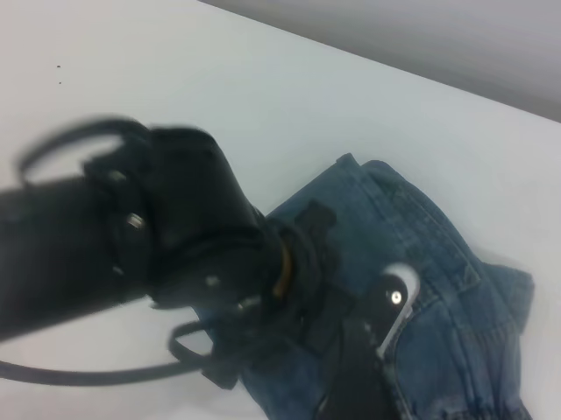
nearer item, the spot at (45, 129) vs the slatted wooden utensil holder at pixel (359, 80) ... No slatted wooden utensil holder in this image
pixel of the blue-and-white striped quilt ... Not found
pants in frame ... True
